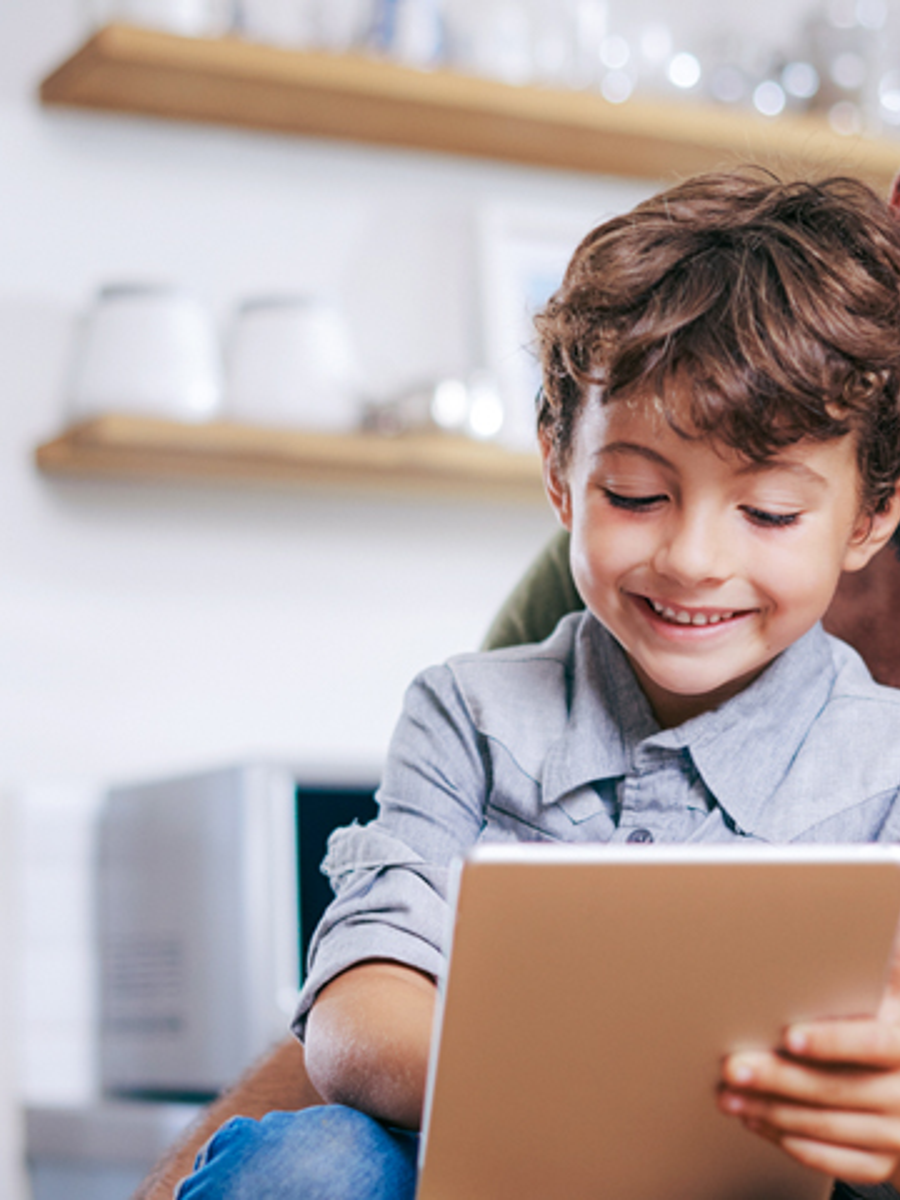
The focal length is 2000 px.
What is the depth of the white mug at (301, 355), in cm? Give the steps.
Endpoints: (223, 363), (359, 364)
Actual size ~ 16.9 cm
Size in the image = sqrt((359 - 223)**2 + (364 - 363)**2) = 136 px
Depth = focal length * actual size / size in the image = 2000 * 16.9 / 136 = 248.5 cm
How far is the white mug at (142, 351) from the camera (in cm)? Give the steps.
Endpoints: (68, 368), (221, 368)
Actual size ~ 18.4 cm
Size in the image = 221 - 68 = 153 px
Depth = focal length * actual size / size in the image = 2000 * 18.4 / 153 = 240.5 cm
